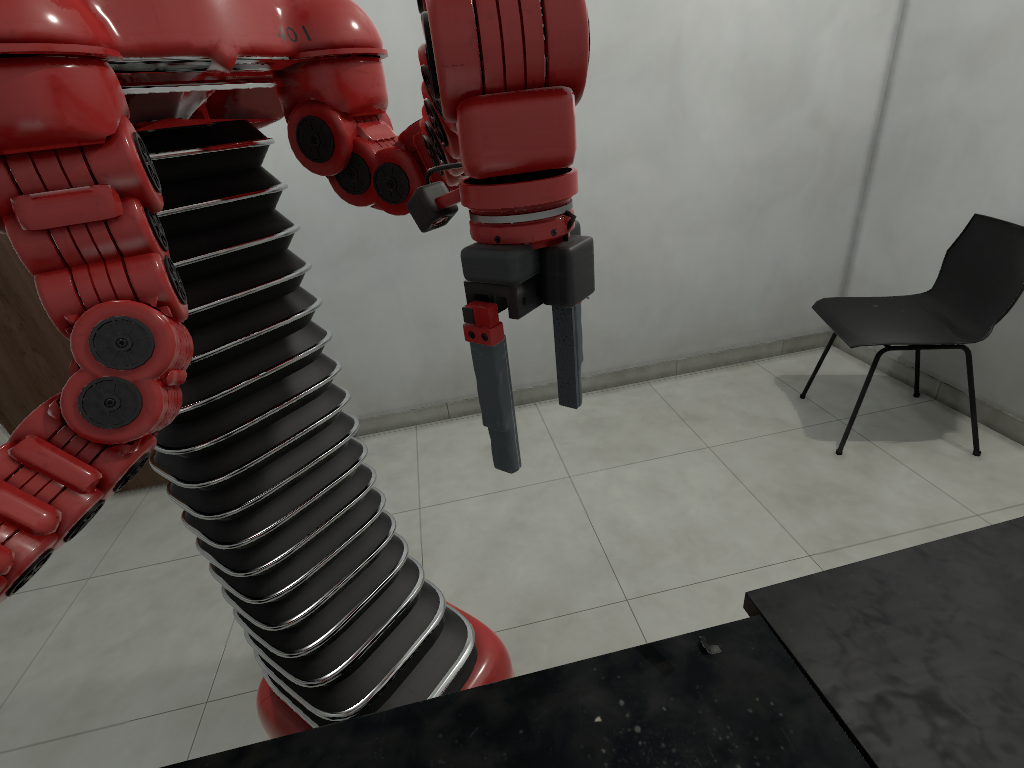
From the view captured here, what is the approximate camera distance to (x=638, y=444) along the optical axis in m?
2.185

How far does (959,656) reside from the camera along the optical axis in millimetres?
553

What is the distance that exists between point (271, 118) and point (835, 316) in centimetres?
207.2

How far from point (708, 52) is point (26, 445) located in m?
2.394

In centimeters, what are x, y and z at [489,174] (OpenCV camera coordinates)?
(-1.2, -11.1, 26.9)

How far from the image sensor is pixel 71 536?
492 mm

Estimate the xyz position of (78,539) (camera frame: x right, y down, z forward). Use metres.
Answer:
(-1.732, 0.621, 2.035)

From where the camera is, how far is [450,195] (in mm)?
330

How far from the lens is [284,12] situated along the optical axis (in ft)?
1.956

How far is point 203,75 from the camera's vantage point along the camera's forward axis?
670mm

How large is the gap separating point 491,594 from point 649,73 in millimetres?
2017

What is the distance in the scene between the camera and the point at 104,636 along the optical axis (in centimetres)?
161.0

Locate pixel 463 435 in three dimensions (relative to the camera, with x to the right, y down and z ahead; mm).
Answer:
(-228, 242, 2392)

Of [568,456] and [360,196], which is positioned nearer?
[360,196]

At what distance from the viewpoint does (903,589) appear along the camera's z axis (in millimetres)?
630

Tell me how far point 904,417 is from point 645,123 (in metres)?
1.642

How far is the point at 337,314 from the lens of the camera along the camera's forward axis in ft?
7.229

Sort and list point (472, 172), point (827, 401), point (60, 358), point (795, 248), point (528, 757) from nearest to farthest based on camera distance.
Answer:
point (472, 172), point (528, 757), point (60, 358), point (827, 401), point (795, 248)

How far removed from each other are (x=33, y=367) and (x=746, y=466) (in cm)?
279.2

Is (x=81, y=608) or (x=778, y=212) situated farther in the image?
(x=778, y=212)

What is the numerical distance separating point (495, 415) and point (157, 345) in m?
0.382

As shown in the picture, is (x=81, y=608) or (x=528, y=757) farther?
(x=81, y=608)

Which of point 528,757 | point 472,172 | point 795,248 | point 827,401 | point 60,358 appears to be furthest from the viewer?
point 795,248
